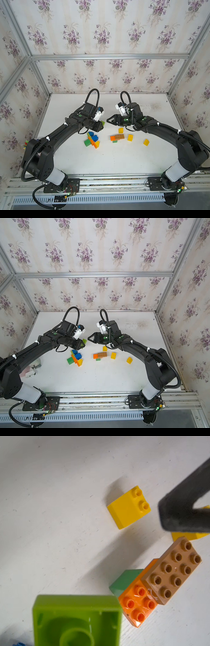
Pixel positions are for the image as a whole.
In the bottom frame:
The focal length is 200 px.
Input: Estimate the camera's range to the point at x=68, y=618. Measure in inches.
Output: Somewhere near 3.0 inches.
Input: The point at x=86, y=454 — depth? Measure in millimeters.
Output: I'd say 257 millimeters.
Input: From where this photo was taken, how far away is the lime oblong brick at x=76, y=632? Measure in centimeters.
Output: The camera is 7.6 centimeters from the lime oblong brick at x=76, y=632.
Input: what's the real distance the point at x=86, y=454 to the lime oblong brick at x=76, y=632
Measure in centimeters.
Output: I get 22.3 centimeters.
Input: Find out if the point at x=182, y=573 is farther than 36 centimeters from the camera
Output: nope
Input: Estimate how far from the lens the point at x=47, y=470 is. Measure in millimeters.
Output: Roughly 234 millimeters.
